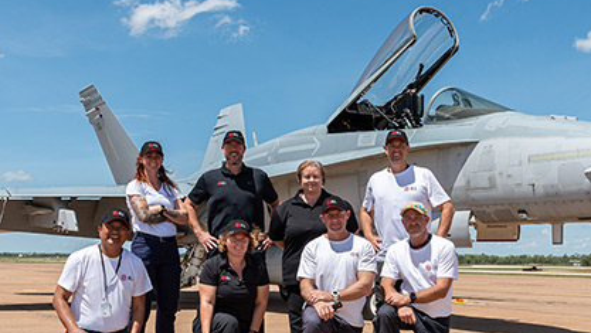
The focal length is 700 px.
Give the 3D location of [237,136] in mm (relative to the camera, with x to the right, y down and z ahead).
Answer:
(-466, -241, 5774)

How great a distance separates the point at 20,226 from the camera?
44.5 ft

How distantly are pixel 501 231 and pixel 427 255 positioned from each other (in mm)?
3955

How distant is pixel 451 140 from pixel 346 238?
156 inches

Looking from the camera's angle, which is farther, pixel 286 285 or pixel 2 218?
pixel 2 218

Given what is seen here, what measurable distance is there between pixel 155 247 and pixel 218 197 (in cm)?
63

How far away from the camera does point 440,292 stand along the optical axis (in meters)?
4.75

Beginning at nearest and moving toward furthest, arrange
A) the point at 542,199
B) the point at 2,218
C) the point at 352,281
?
the point at 352,281, the point at 542,199, the point at 2,218

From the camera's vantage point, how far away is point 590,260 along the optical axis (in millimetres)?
62535

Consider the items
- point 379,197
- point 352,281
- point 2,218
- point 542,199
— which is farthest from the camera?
point 2,218

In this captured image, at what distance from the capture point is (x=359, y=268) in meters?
4.74

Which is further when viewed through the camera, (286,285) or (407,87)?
(407,87)

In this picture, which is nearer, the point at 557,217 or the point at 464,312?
the point at 557,217

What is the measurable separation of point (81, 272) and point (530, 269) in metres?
44.0

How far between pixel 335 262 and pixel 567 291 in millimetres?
16089

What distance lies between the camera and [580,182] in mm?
7023

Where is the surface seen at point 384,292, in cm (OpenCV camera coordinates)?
(63, 89, 494)

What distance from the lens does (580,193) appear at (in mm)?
7030

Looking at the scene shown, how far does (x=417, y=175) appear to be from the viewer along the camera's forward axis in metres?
5.72

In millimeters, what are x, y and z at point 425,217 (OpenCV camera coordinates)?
(918, 360, 4894)

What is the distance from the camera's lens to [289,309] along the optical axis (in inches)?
215

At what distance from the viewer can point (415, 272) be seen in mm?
4889

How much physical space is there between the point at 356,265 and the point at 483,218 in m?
3.87
